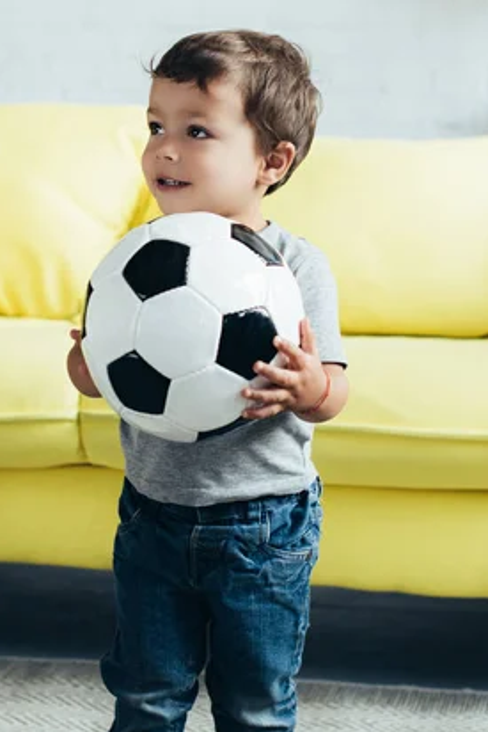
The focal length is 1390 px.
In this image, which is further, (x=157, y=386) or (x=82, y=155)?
(x=82, y=155)

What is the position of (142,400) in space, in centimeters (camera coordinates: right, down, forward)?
(-9, 3, 121)

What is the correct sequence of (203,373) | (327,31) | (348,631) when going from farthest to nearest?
(327,31), (348,631), (203,373)

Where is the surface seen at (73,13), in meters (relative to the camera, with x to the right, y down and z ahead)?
(-0.40, -0.82, 3.27)

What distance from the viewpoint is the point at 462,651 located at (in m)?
2.06

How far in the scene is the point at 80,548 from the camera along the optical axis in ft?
6.38

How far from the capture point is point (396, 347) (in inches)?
80.0

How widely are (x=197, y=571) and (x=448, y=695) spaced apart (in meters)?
0.70

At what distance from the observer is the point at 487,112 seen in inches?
125

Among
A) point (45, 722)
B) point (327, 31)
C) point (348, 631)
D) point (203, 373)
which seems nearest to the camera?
point (203, 373)

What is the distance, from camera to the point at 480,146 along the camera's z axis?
241 cm

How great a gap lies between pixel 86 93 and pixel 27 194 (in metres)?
0.94

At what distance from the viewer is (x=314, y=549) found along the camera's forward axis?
1.35 m

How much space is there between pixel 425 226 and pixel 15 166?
2.40 ft

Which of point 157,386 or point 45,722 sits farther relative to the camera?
point 45,722

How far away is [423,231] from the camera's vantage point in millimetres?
2287

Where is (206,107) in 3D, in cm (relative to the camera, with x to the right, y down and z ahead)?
(-3, -24, 127)

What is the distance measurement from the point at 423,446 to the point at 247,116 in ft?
2.15

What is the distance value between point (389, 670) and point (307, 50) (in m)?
1.70

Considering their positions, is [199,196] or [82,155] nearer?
[199,196]

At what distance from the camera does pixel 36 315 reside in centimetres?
241

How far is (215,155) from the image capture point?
1277 mm

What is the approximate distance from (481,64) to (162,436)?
7.02 feet
